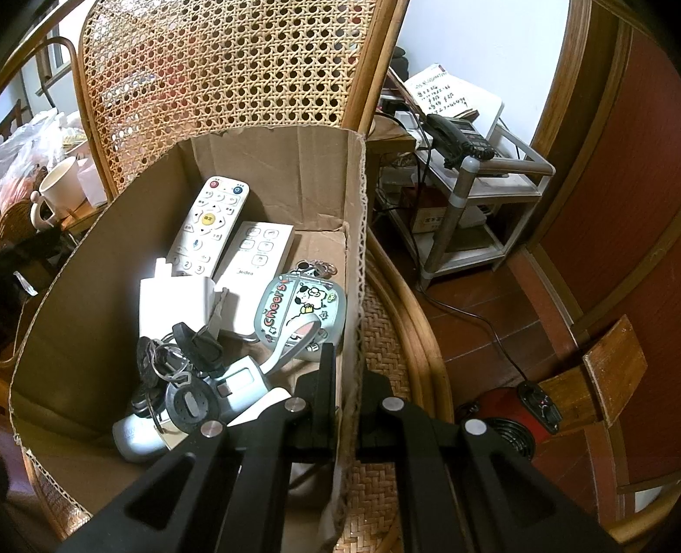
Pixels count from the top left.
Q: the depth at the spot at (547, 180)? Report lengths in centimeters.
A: Depth: 50 centimeters.
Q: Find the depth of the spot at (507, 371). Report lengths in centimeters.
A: Around 62 centimeters.
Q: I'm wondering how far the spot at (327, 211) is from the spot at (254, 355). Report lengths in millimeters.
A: approx 139 millimeters
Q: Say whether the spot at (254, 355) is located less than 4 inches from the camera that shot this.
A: No.
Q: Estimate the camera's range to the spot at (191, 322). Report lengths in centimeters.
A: The camera is 14 centimeters from the spot at (191, 322).
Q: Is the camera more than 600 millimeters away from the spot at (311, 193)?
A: No.
